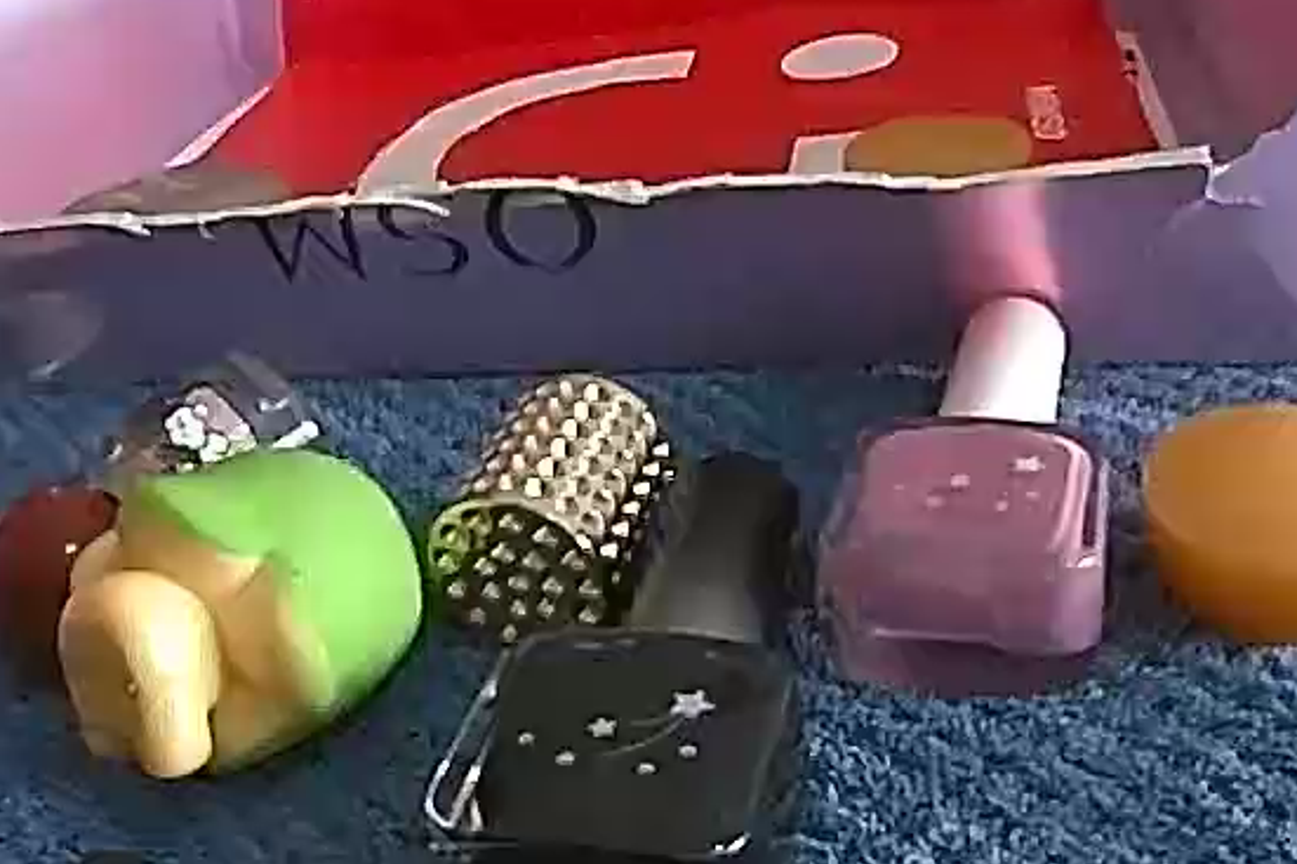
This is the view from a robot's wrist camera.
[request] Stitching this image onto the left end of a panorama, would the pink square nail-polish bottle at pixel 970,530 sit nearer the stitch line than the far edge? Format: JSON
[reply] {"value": "yes"}
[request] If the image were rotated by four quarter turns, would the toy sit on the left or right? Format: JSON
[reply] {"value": "left"}
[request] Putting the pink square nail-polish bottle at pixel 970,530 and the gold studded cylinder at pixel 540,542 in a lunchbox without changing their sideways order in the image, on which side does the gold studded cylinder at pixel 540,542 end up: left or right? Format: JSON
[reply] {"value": "left"}
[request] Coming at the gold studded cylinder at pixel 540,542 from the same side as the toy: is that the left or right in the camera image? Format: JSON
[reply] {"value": "left"}
